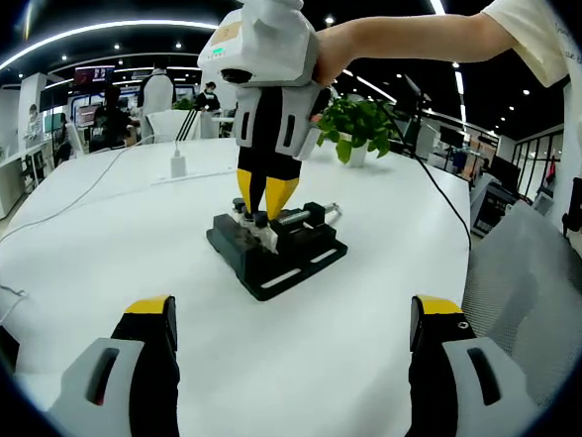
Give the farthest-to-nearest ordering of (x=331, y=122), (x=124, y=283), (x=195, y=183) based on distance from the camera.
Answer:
(x=331, y=122) > (x=195, y=183) > (x=124, y=283)

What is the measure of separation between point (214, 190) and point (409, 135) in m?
1.994

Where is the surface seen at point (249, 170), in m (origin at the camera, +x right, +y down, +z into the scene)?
(-0.039, -0.045, 0.191)

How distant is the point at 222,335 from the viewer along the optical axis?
150 millimetres

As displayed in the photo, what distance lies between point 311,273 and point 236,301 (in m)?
0.091

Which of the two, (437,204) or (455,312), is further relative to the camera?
(437,204)

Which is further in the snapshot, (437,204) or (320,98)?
(437,204)

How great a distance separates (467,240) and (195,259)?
1.795ft

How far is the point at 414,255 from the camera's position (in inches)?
11.53

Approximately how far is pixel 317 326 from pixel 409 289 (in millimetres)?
134

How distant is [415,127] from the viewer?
1.670 metres

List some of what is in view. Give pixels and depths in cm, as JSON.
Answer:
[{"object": "green leafy potted plant", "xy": [360, 123], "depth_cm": 68.3}]

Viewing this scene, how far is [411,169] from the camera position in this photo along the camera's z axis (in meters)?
1.059

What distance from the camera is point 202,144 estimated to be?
887mm

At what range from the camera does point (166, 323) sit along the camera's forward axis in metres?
0.075

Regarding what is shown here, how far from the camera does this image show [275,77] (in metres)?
0.123

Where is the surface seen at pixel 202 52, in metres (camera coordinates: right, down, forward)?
(-0.059, -0.110, 0.097)

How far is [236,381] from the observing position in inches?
4.57
